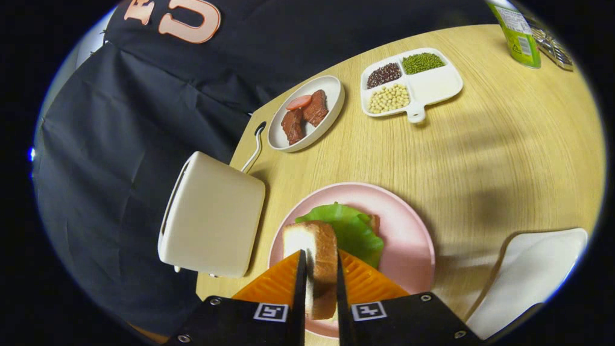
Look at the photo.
[request] The bread slice located at (320, 255) closer than 2 in to the lens? True or false?
[reply] false
[request] Tell me the distance from the camera to the pink plate located at (410, 231). Give it in inches. Number only.
[reply] 6.1
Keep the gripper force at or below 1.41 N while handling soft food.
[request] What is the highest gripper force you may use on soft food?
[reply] 1.41 N
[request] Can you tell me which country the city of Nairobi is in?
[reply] Nairobi is in Kenya.
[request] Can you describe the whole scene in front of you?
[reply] My gripper is holding a piece of bread over a pink plate with a green leaf on it. Around it are a cream toaster, a pale dish of reddish-brown food and a white divided tray holding small beans. A dark cloth with letters on it hangs behind.
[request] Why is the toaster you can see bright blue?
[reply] It isn't blue; it's cream.
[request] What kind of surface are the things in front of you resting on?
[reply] They are on a light wood-grain tabletop.
